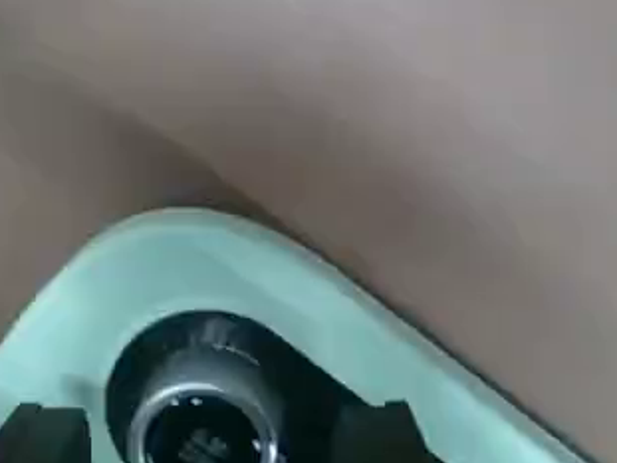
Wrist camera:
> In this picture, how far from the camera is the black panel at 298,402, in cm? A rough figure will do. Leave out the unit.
19
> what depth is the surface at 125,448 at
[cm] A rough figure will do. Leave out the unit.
19
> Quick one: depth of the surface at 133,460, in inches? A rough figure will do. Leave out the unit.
7
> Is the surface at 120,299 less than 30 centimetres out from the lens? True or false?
true
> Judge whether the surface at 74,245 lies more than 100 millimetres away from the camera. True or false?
true
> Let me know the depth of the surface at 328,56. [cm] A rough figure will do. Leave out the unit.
22
